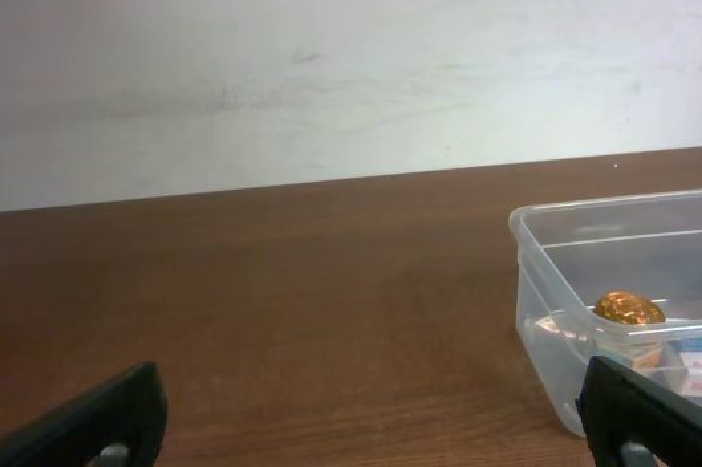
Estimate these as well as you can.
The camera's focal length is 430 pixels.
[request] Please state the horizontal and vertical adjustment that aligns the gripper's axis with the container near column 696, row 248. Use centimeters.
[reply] Right: 25cm / down: 9cm.
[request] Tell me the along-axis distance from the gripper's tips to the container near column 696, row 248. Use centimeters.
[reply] 22cm.
